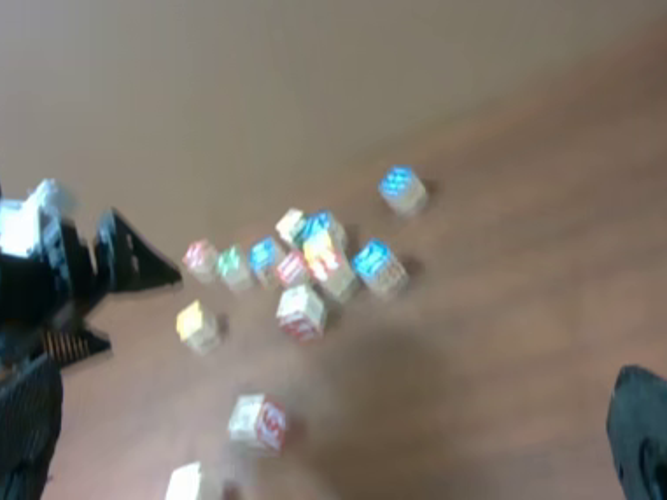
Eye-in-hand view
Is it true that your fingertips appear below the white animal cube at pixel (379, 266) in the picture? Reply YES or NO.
YES
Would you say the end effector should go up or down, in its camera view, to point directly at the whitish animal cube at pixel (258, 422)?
down
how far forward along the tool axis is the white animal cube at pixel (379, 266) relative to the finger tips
about 33.7 cm
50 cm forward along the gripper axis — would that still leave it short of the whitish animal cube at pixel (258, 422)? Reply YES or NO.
NO
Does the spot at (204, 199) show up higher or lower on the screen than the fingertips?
higher
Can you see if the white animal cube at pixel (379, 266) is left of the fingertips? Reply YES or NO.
NO
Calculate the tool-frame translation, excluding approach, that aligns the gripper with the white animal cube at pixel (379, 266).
3.4 cm right and 19.1 cm down
